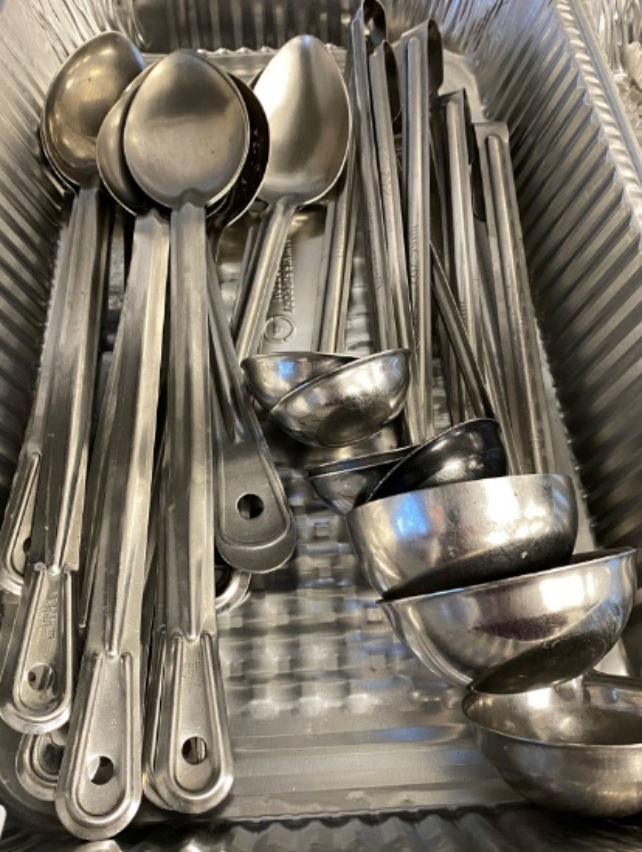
| longest side of the silver kitchen tool at column 186, row 405 | 32.5 cm. |
